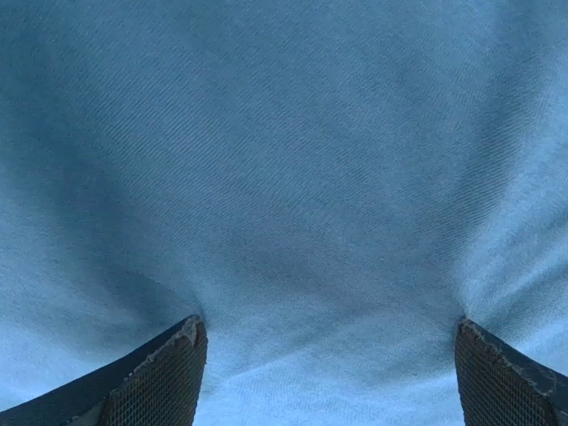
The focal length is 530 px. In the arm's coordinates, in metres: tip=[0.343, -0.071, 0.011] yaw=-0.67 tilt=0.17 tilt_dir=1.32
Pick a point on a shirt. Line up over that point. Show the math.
Shirt: pixel (330, 148)
Spot straight below the gripper: (329, 330)
Error right in the picture ≈ -0.001 m
Error up in the picture ≈ 0.057 m
Picture right, in the arm's axes = (cos(yaw), sin(yaw)) = (cos(-0.67), sin(-0.67)) = (0.784, -0.621)
Picture up, in the arm's axes = (-sin(yaw), cos(yaw)) = (0.621, 0.784)
Move = error right × picture right + error up × picture up = -0.001 × (0.784, -0.621) + 0.057 × (0.621, 0.784) = (0.035, 0.045) m
Target = tip + move = (0.343, -0.071) + (0.035, 0.045) = (0.378, -0.026) m
Length of the move = √(0.035² + 0.045²) = 0.057 m
Already lined up (within 0.02 m)? 0.057 ≥ 0.02, so no
